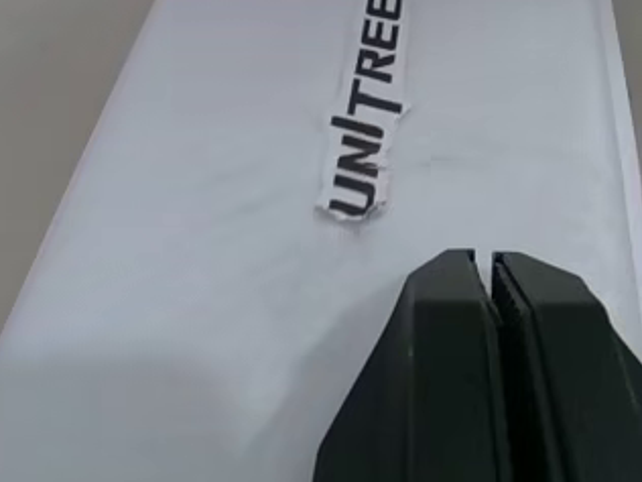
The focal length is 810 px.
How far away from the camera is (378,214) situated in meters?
0.110

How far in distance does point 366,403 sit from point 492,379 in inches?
0.43

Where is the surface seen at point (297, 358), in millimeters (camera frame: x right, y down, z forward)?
(-3, 14, 98)

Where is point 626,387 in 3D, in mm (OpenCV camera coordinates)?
(26, 13, 67)

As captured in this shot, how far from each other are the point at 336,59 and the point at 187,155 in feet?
0.092

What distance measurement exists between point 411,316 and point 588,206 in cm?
4.7

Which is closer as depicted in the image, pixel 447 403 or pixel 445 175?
pixel 447 403

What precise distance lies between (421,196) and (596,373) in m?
0.048

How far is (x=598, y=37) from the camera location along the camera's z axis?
0.438 feet

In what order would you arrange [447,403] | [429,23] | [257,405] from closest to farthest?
1. [447,403]
2. [257,405]
3. [429,23]

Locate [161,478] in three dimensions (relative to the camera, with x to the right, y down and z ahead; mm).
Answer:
(-17, 26, 92)

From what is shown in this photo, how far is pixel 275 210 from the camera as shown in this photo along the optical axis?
0.369ft

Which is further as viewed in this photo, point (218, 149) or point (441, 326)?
point (218, 149)

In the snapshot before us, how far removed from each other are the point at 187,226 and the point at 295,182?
0.63 inches

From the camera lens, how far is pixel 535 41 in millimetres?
129

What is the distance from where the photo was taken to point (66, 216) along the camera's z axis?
0.121 meters

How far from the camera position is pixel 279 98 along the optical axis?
0.403 ft

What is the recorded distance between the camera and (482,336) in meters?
0.072

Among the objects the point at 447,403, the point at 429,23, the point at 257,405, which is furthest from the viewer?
the point at 429,23

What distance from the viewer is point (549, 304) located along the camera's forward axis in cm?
7.4

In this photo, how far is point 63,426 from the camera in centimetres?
9.8

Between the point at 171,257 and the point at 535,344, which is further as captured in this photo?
the point at 171,257

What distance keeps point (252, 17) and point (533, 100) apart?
1.92 inches
